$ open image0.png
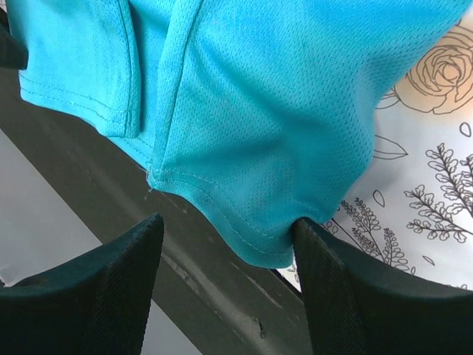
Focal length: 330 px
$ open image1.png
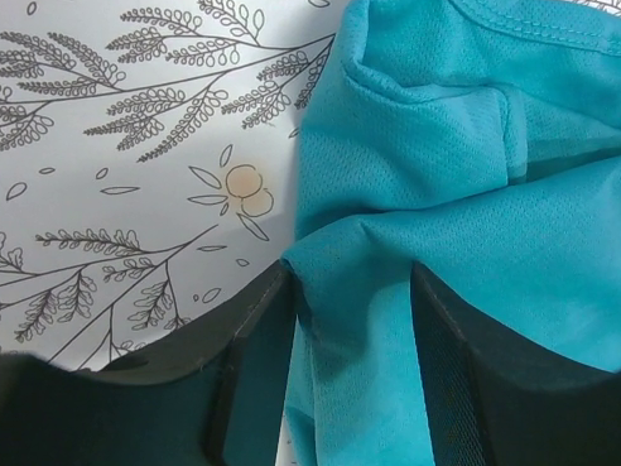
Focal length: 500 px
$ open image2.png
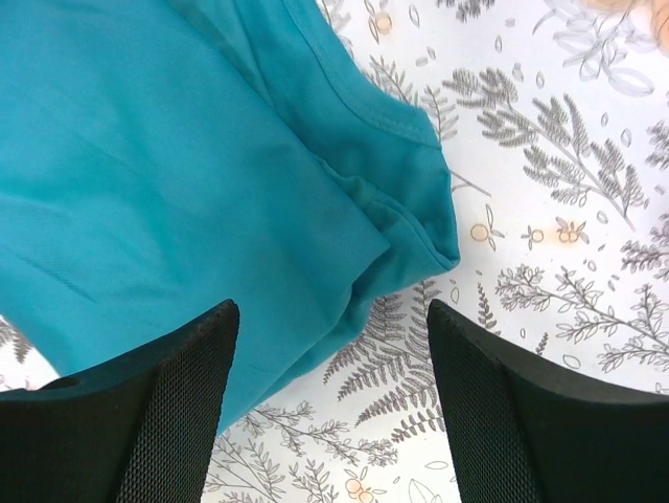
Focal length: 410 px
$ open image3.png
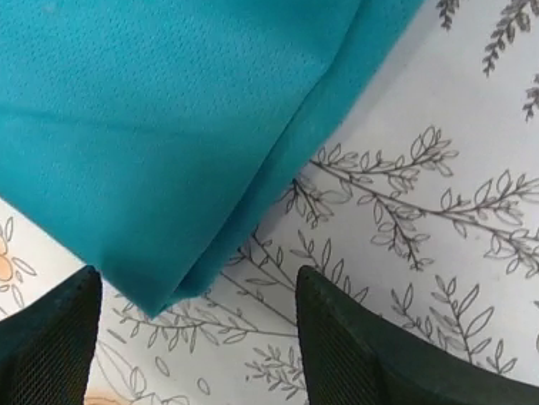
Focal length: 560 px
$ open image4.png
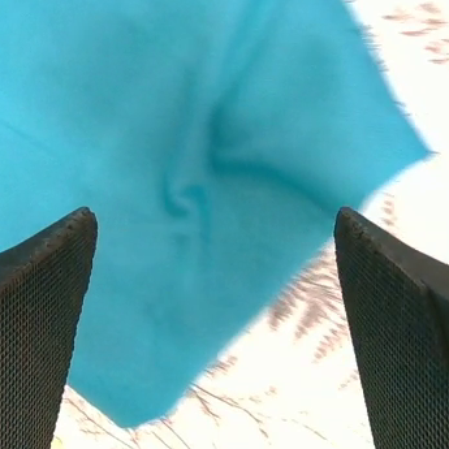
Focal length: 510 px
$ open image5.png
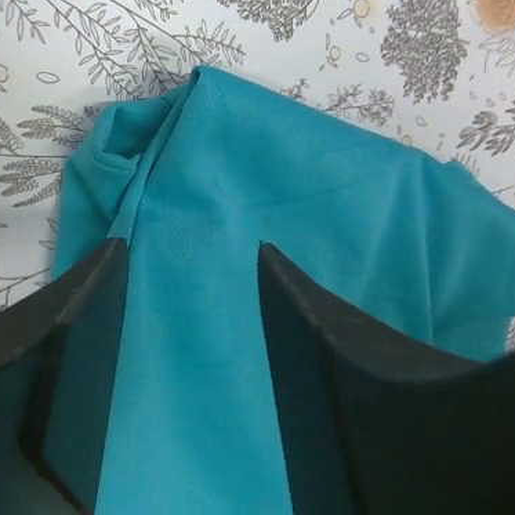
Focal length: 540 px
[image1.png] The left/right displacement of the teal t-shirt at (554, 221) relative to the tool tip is 66 mm to the right.
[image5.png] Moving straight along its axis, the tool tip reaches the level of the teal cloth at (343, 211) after 58 mm.
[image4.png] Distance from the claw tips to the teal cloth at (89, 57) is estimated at 116 mm.
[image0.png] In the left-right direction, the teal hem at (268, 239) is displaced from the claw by 17 mm to the right.
